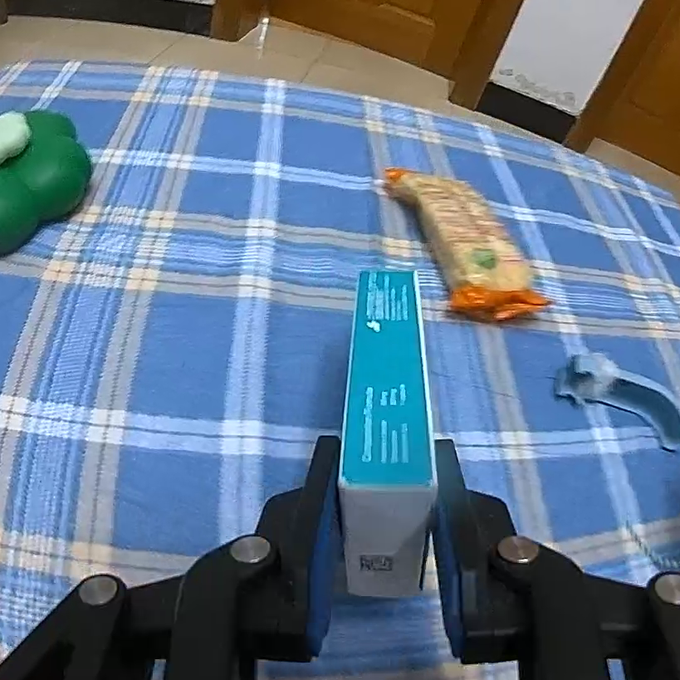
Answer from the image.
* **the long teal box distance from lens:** 96 millimetres
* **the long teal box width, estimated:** 18 millimetres
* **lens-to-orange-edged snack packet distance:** 221 millimetres
